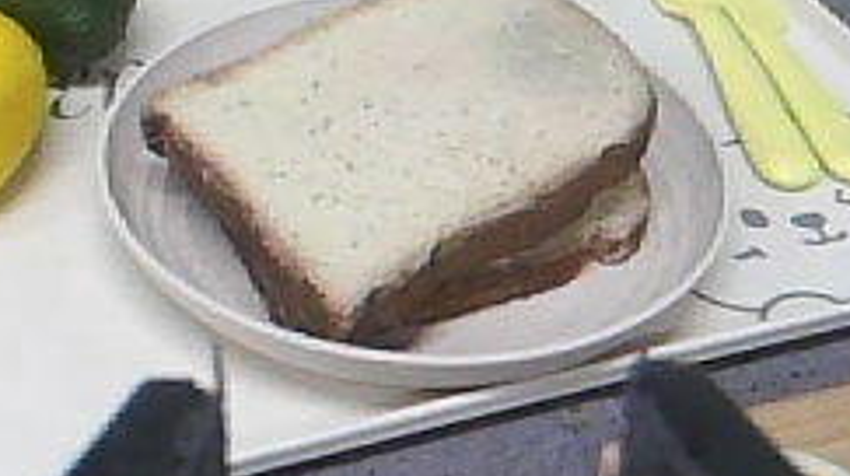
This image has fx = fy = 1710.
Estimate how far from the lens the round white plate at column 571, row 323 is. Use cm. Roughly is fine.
51 centimeters.
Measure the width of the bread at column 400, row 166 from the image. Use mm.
137 millimeters.
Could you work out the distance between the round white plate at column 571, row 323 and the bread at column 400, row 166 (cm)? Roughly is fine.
7 centimeters.
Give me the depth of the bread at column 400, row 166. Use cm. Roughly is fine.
50 centimeters.
